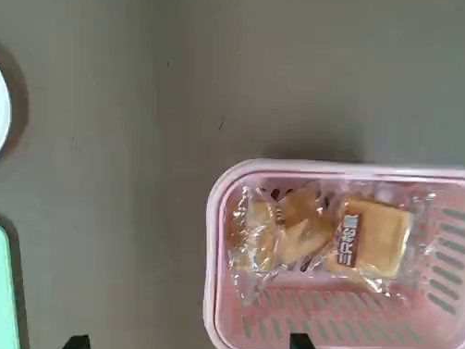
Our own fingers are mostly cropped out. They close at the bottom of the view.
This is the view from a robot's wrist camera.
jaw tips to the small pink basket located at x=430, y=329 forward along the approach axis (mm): 226
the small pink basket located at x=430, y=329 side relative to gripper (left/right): right
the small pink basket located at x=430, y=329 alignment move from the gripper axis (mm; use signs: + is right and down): (247, 100)
